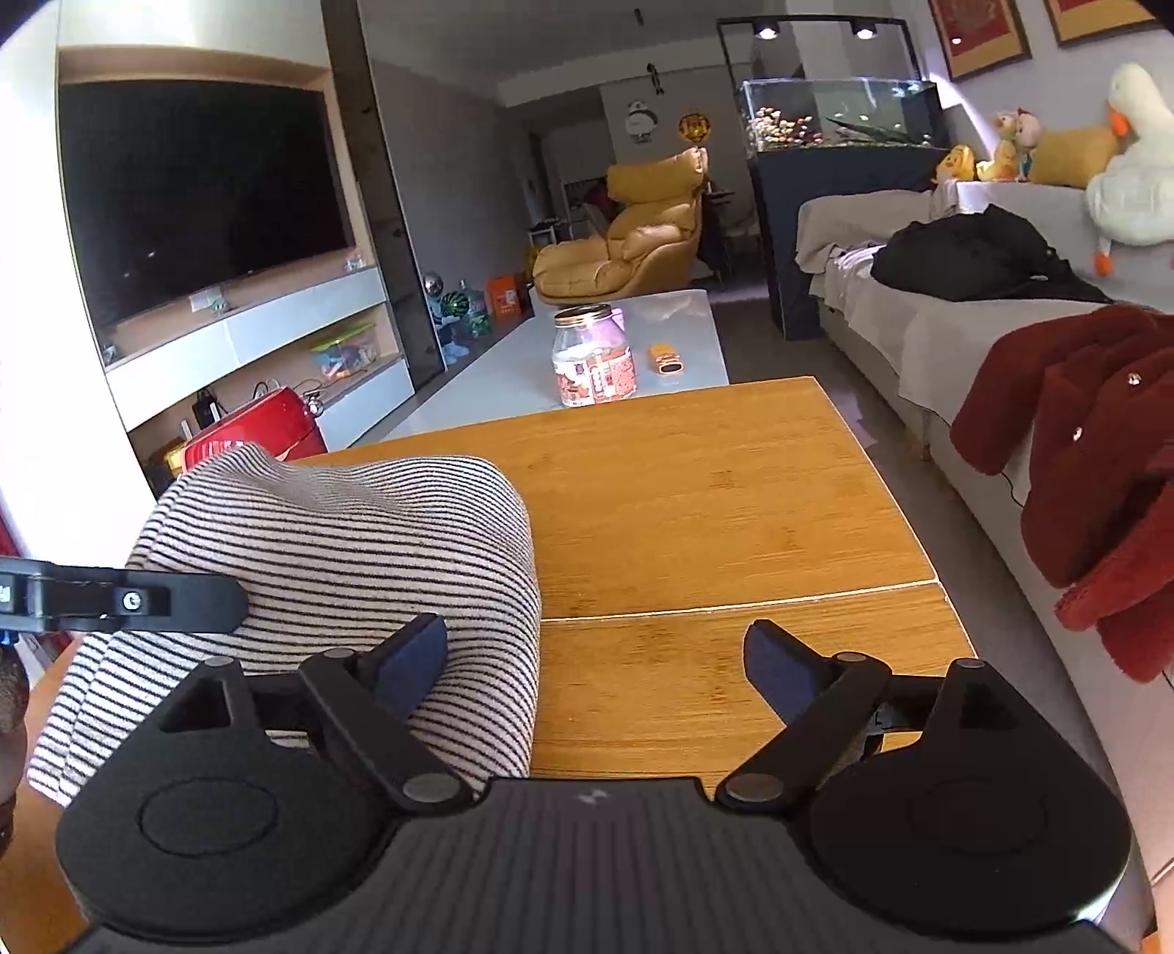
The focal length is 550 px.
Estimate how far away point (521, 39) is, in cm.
354.8
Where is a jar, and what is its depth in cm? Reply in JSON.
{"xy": [593, 356], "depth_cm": 78.1}
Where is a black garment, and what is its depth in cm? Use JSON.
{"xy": [992, 253], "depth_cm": 90.6}
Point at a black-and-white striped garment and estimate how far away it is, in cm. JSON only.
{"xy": [340, 555], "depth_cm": 16.8}
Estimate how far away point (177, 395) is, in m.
1.45
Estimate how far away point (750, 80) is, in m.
1.84
